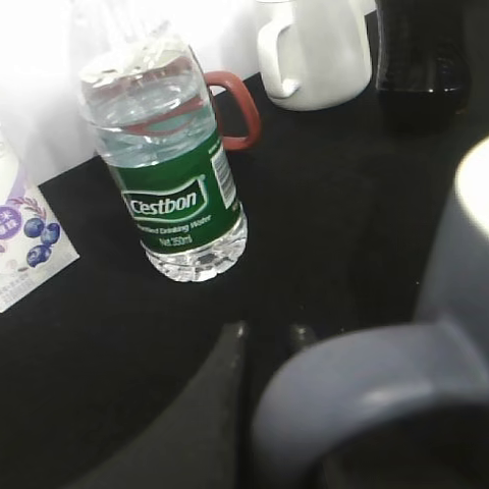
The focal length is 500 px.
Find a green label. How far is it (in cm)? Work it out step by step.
Location: (180, 199)
Opposite edges: (131, 214), (232, 181)
Span in the image = √((232 - 131)² + (214 - 181)²) = 106 px
Real span ≈ 5.3 cm
Depth = focal length · real span / span in the image = 500 · 5.3 / 106 = 25.0 cm
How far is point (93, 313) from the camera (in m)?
0.269
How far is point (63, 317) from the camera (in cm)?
27.2
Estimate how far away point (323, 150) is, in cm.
34.8
